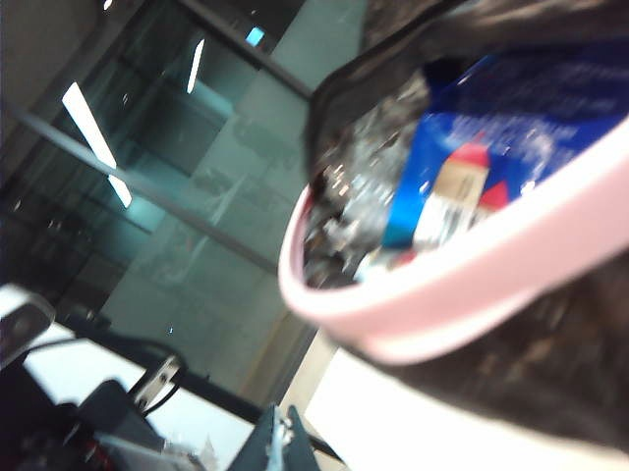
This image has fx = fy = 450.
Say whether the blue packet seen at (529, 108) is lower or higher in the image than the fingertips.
higher

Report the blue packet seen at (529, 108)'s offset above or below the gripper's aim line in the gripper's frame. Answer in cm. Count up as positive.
4.5

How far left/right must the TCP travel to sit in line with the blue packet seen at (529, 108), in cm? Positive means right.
6.8

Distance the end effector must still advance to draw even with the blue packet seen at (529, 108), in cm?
7.0

